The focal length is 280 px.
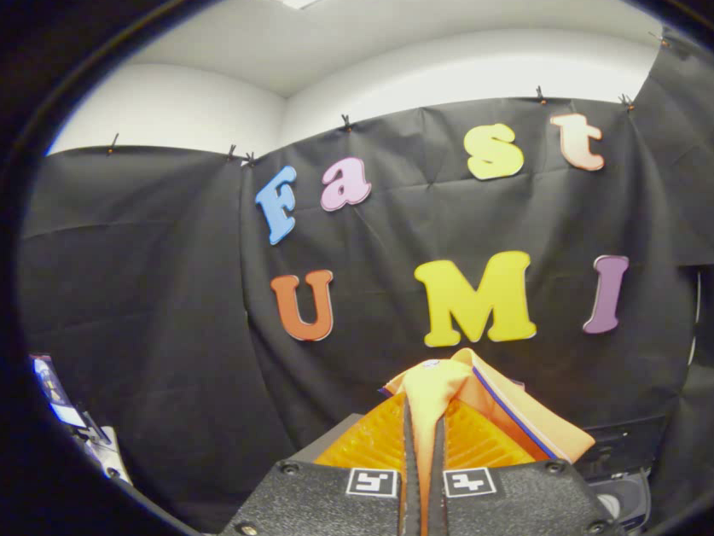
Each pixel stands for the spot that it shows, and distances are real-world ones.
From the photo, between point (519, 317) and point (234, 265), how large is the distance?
1.129 m

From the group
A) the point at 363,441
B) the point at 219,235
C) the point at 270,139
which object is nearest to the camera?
the point at 363,441

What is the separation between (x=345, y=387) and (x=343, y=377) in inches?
1.99

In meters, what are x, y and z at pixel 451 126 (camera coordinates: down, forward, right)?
(-0.598, 0.852, 0.300)

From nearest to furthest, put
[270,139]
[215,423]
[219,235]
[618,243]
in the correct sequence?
[618,243]
[215,423]
[219,235]
[270,139]

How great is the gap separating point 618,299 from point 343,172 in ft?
3.618

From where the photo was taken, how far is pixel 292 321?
109.0cm

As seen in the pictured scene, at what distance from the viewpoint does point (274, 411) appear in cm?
111.8

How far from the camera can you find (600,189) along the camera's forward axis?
0.612 meters

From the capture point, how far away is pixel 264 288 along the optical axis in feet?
3.773

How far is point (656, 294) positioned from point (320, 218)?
124.1 cm

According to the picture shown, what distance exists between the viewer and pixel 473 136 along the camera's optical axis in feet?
2.674

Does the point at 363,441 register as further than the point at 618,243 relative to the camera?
No

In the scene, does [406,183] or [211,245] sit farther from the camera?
[211,245]

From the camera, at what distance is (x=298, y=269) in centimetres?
108.5

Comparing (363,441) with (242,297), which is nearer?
(363,441)

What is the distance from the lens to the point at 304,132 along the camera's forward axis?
69.23 inches

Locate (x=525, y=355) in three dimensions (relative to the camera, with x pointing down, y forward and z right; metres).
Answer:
(0.309, 0.707, 0.510)

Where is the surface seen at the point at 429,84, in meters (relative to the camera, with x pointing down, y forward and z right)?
(-1.141, 1.147, 0.290)

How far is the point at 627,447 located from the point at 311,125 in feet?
8.751

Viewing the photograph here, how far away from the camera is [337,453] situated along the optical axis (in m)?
0.081

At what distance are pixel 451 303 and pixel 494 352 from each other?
0.745 ft

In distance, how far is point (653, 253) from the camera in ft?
1.678
